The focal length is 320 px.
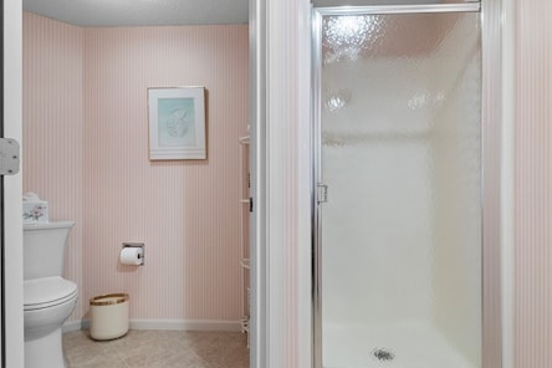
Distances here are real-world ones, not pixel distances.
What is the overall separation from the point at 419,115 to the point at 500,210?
60 cm

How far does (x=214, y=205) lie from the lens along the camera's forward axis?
97.3 inches

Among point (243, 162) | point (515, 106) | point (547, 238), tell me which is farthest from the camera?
point (243, 162)

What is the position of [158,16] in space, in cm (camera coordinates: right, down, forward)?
(-83, -120, 241)

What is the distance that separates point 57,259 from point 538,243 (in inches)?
104

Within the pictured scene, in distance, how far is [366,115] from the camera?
165 cm

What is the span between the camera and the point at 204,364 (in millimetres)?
1913

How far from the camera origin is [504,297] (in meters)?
1.32

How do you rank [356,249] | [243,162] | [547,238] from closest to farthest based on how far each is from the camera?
[547,238] → [356,249] → [243,162]

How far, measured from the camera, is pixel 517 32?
51.5 inches

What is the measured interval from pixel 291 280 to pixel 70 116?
223 cm

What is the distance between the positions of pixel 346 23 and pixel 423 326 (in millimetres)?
1577

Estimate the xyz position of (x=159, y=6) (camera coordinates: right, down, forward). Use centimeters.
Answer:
(-78, -120, 228)

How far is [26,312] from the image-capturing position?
1.69m

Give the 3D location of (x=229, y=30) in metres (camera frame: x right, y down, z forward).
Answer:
(-0.34, -1.16, 2.50)

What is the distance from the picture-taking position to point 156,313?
2.47 meters

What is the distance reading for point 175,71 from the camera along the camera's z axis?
2.52m

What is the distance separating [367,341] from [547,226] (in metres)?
0.97

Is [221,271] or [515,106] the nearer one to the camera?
[515,106]

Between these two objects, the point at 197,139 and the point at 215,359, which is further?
the point at 197,139

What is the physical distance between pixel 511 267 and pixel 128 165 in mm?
2533

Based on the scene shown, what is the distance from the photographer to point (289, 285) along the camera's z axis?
126 cm
